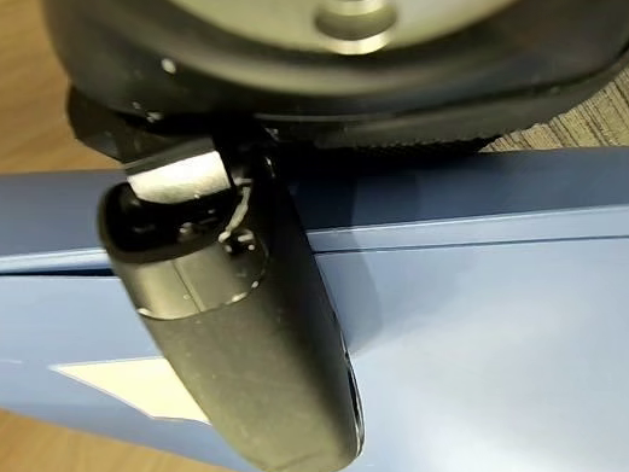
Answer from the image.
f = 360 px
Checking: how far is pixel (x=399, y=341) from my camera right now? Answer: Maybe 10.0 centimetres.
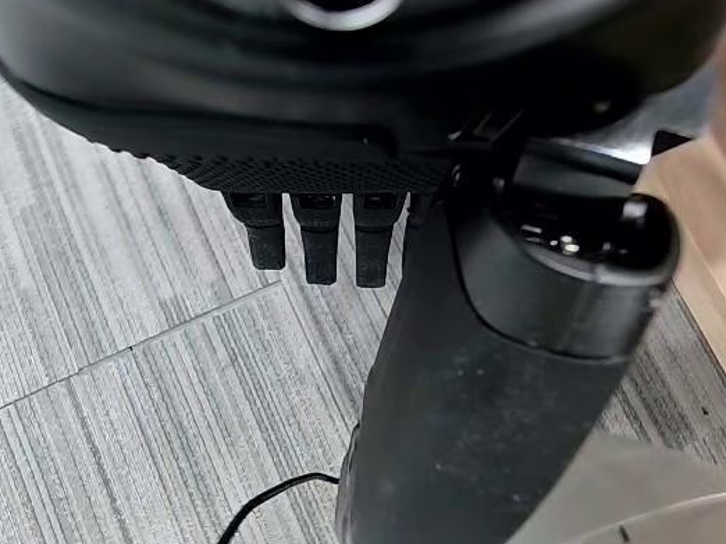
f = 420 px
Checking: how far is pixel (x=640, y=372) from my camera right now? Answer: Maybe 57.6 centimetres.
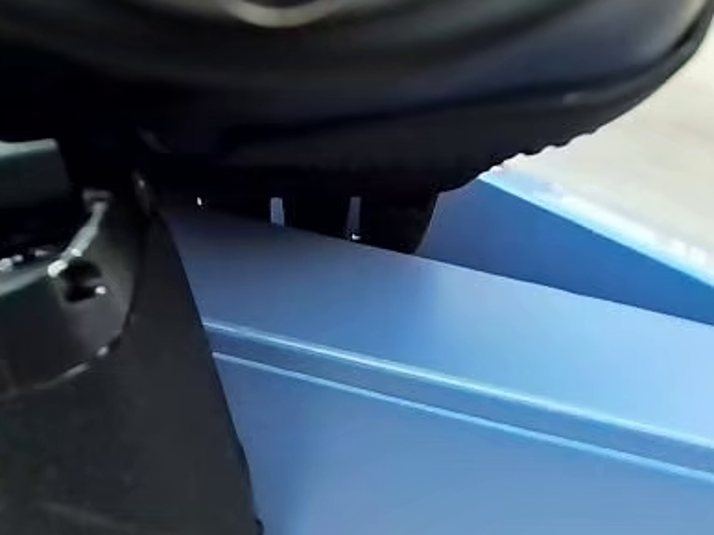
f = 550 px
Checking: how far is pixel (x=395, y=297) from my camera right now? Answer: Maybe 8.2 centimetres.
